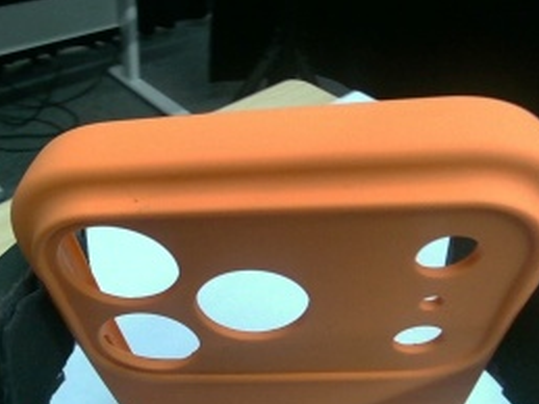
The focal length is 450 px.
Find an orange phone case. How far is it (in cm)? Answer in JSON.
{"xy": [286, 348], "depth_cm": 7.7}
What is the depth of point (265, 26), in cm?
159.2
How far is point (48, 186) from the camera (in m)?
0.057
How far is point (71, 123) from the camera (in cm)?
171.0
